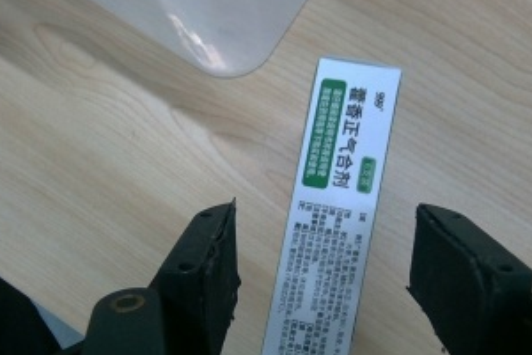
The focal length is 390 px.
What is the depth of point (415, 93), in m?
0.220
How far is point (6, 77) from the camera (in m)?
0.226
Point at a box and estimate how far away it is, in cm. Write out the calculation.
Location: (343, 235)
Opposite edges: (284, 236), (368, 252)
Apparent size = sqrt((368 - 284)^2 + (252 - 236)^2) = 86 px
Physical size: about 2.7 cm
Depth = focal length * physical size / apparent size = 390 * 2.7 / 86 = 12.2 cm
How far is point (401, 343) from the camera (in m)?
0.211
